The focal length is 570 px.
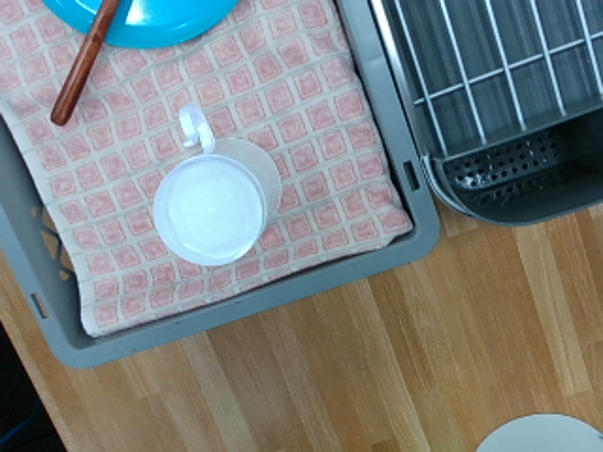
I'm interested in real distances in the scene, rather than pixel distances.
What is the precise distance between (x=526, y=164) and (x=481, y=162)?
3.4 cm

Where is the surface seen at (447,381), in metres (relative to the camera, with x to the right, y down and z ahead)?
(0.128, 0.148, 0.546)

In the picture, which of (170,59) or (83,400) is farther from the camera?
(83,400)

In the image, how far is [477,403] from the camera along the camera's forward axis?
55.1cm

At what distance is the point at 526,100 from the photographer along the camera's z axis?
444 millimetres

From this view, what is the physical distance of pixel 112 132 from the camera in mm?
417

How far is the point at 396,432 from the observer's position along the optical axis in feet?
1.846

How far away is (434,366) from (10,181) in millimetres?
392

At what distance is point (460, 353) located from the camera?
1.767 ft

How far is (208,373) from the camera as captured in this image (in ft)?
1.828

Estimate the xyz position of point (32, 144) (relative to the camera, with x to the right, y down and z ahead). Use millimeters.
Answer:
(-205, -60, 428)

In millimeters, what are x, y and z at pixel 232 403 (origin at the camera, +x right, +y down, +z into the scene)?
(-77, 175, 564)

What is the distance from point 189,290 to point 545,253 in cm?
31.0

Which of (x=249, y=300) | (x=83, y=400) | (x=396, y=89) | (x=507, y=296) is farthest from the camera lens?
(x=83, y=400)

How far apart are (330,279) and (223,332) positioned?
0.603 ft

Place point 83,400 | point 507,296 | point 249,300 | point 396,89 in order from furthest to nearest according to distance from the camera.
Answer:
1. point 83,400
2. point 507,296
3. point 249,300
4. point 396,89

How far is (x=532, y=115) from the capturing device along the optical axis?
44.3cm

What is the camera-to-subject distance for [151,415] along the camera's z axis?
57.2 centimetres

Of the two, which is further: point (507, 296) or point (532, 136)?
point (507, 296)

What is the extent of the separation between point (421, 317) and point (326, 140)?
21.4 cm

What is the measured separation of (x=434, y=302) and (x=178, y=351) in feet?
0.809

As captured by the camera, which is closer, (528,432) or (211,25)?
(211,25)

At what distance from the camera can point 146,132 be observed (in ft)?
1.352
